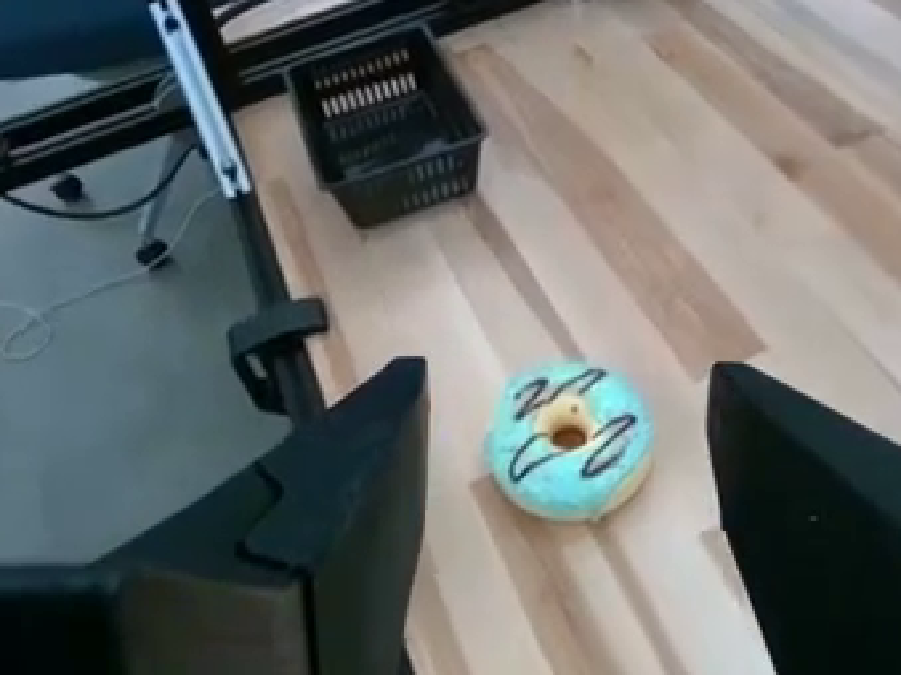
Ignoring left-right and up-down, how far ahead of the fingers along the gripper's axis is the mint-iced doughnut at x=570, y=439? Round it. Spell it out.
twenty-seven centimetres
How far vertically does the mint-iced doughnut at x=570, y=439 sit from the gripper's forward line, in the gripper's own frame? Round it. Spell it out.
down by eighteen centimetres
